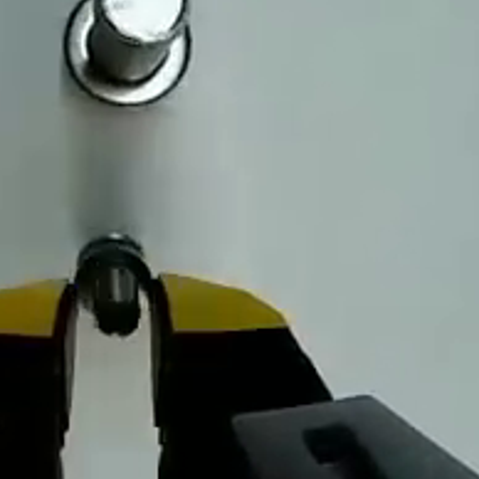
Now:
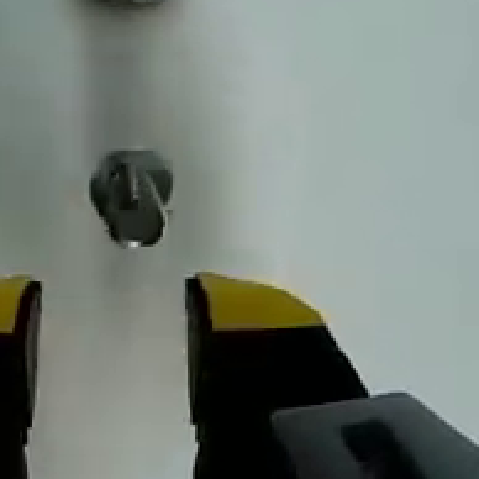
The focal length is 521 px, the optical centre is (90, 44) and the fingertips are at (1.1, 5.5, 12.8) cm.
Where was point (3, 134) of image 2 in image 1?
out of view
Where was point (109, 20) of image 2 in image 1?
[101, 119]
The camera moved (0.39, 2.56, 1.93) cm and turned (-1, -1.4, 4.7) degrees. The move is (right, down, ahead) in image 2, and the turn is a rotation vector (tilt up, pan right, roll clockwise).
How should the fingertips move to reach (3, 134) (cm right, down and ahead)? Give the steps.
Same point in image 1: out of view, so can't triangulate
Depth ≈ 14.2 cm
Right of the camera = (x − centre x) × depth / focal length = (3 − 90) × 14.2 / 521 = -2.4 cm
Down from the camera = (y − centre y) × depth / focal length = (134 − 44) × 14.2 / 521 = 2.5 cm
From the fingertips = (right, down, depth) − fingertips = (-2.4, 2.5, 14.2) − (1.1, 5.5, 12.8) = (-3.5, -3.0, 1.4) cm
Between the fingers? no
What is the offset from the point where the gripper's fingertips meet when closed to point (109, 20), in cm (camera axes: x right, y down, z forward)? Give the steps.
Same point in image 1: (101, 119)
Lens distortion: small
Without the rotation = (101, 119) rotated by (1, 1.4, -4.7) degrees = (119, 108)
Disparity in y = 108 − 20 = 88 px
Pixels from centre = 108 − 44 = 64 px
Depth = (focal length × move down − pixels from centre × move ahead) / disparity = (521 × 2.56 − 64 × 1.93) / 88 = (1333.76 − 123.52) / 88 = 1210.24 / 88 = 13.8 cm
Right of the camera = (x − centre x) × depth / focal length = (109 − 90) × 13.8 / 521 = 0.5 cm
Down from the camera = (y − centre y) × depth / focal length = (20 − 44) × 13.8 / 521 = -0.6 cm
From the fingertips = (right, down, depth) − fingertips = (0.5, -0.6, 13.8) − (1.1, 5.5, 12.8) = (-0.6, -6.1, 1.0) cm
Between the fingers? no
